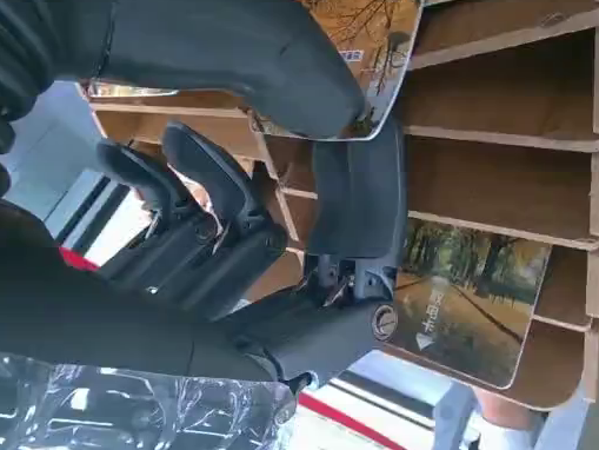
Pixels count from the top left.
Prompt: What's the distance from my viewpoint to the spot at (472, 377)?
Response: Depth: 14.8 cm.

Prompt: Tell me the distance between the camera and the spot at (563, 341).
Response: Estimated at 14.9 cm.

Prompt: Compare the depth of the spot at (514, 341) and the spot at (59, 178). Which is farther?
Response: It's the spot at (59, 178).

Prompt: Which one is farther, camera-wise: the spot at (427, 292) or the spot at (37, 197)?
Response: The spot at (37, 197), it's more distant.

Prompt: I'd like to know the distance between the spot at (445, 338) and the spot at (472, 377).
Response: It's about 1.4 cm.

